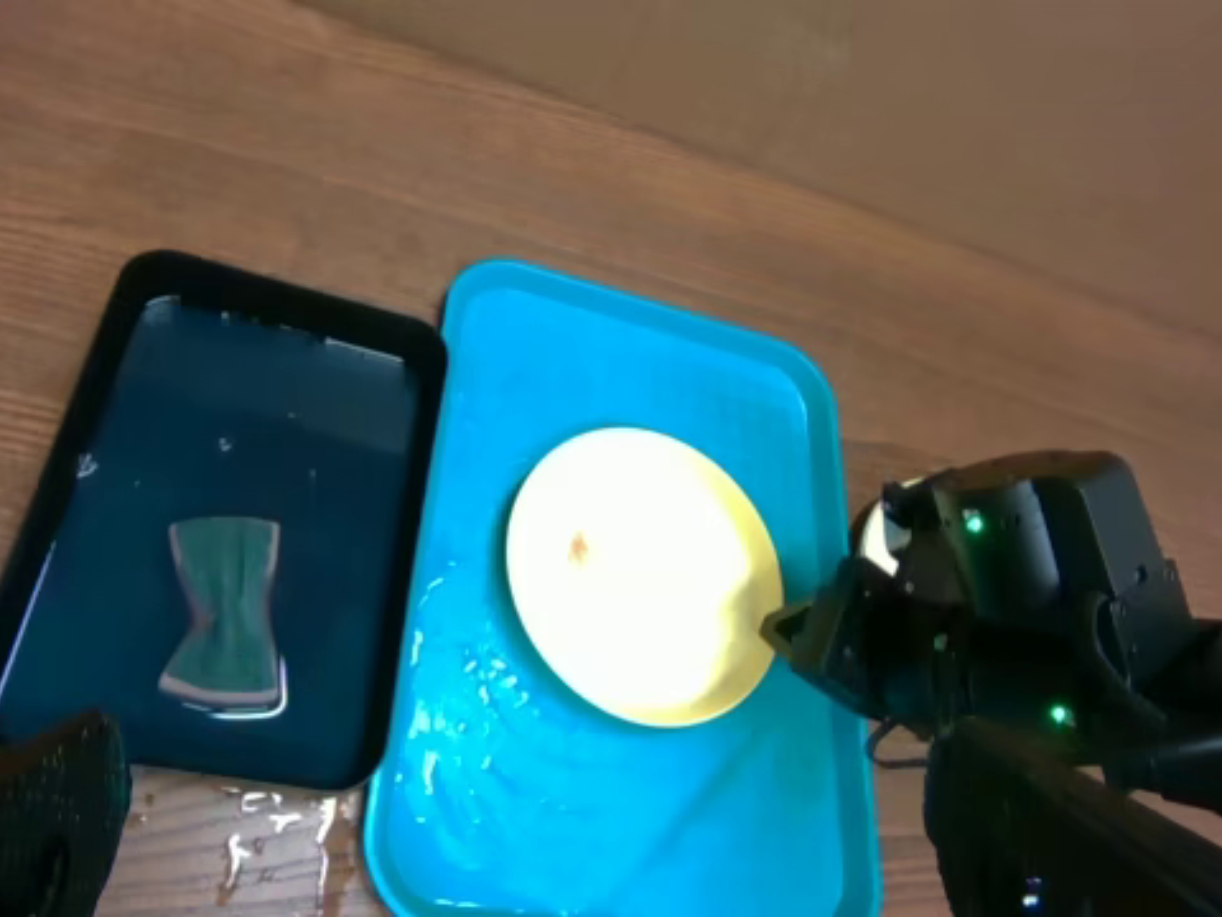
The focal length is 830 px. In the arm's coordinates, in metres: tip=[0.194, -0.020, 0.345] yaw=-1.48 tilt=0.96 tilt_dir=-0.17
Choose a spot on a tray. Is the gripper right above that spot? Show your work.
Tray: pixel (579, 816)
Where the gripper would land: (263, 835)
Offset right in the picture ≈ 0.163 m
Offset up in the picture ≈ 0.013 m
Picture right, in the arm's axes = (cos(yaw), sin(yaw)) = (cos(-1.48), sin(-1.48)) = (0.091, -0.996)
Picture up, in the arm's axes = (-sin(yaw), cos(yaw)) = (0.996, 0.091)
Move = offset right × picture right + offset up × picture up = 0.163 × (0.091, -0.996) + 0.013 × (0.996, 0.091) = (0.028, -0.161) m
Target = tip + move = (0.194, -0.020) + (0.028, -0.161) = (0.222, -0.181) m
Distance to move = √(0.028² + (-0.161)²) = 0.163 m
Lined up (within 0.02 m)? 0.163 ≥ 0.02, so no
